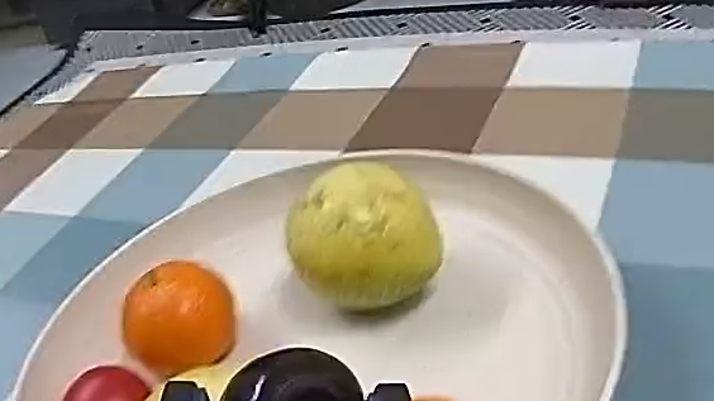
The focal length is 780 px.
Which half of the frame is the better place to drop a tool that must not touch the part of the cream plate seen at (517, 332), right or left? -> Left.
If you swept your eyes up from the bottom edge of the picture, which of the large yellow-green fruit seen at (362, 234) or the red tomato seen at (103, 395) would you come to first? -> The red tomato.
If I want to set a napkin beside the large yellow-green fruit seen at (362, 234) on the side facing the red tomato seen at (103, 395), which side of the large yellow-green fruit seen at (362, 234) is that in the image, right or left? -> Left.
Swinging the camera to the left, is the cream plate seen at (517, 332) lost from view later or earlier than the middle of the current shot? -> Earlier.
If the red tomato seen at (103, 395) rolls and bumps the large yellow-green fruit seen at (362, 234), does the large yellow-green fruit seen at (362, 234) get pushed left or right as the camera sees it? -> Right.
